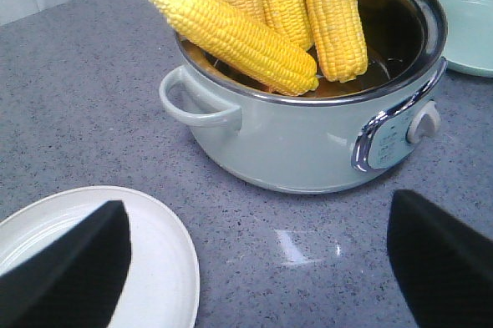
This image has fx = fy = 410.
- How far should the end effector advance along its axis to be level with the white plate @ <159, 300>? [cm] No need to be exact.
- about 15 centimeters
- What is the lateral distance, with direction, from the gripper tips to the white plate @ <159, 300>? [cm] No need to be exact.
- 8 centimeters to the left
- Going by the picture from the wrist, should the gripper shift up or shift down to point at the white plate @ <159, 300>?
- down
